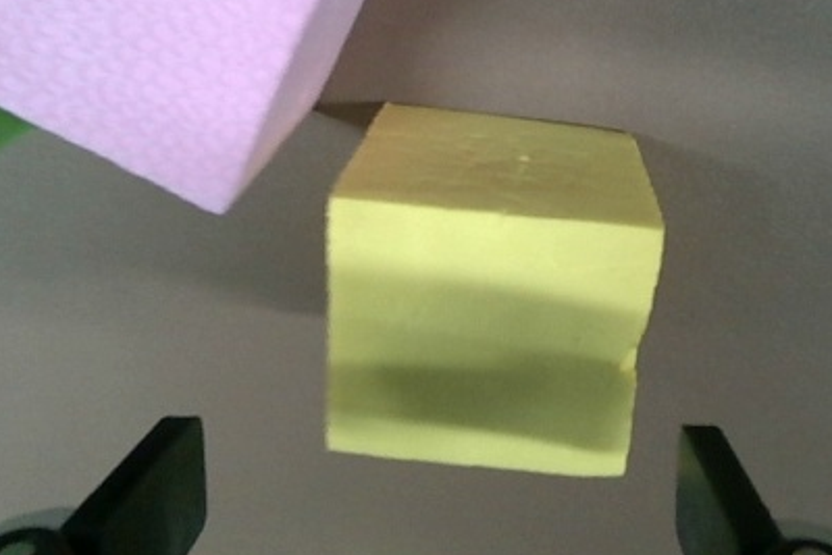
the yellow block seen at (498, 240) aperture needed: 61 mm
